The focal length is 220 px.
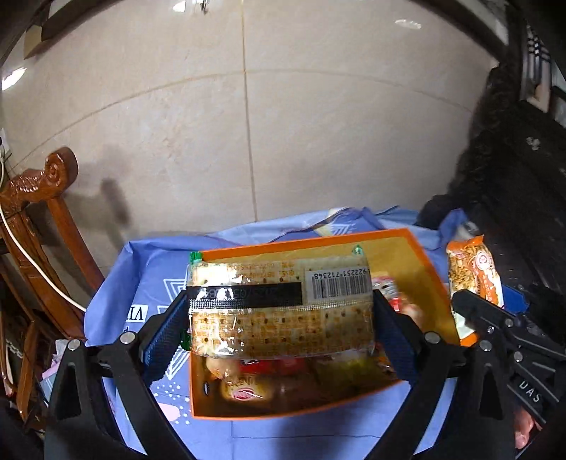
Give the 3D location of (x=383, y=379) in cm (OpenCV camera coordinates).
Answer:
(13.1, 18.6, 20.7)

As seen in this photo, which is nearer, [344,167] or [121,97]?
[121,97]

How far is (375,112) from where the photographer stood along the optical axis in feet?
1.05

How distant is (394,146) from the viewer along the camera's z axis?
1.221ft

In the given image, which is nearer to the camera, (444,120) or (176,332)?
(176,332)

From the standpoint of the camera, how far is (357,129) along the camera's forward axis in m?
0.34

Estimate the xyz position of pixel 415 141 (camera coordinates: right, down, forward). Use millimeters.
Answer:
(284, -194, 364)

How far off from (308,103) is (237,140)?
0.13 m

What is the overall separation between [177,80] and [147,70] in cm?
5.7

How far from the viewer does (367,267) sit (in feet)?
0.34

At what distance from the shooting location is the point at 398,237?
1.078 ft

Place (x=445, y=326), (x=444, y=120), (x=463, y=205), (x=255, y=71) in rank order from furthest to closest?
(x=463, y=205), (x=444, y=120), (x=255, y=71), (x=445, y=326)

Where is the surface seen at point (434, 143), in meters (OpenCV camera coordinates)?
(0.347, -0.202, 0.369)

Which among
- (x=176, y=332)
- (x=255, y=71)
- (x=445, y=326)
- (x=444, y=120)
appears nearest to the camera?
(x=176, y=332)

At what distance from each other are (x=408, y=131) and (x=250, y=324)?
44.8 cm

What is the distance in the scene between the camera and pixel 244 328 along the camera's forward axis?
9.1 cm

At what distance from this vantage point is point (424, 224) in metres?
0.44

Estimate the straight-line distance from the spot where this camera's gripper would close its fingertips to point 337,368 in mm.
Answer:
170

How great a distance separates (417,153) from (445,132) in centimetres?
10.0

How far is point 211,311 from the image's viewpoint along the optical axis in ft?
0.30

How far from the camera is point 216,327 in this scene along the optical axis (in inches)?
3.56

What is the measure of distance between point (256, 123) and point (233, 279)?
29.4 centimetres

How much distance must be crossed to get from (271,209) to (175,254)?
0.744ft

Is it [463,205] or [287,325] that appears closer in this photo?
[287,325]

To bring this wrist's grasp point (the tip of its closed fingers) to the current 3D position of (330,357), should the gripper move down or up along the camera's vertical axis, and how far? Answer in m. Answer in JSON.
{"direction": "down", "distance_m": 0.113}

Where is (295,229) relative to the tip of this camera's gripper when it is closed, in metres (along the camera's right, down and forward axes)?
(0.031, -0.043, 0.315)

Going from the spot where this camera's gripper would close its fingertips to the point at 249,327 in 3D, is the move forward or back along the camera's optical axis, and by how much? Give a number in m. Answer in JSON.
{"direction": "back", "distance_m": 0.039}
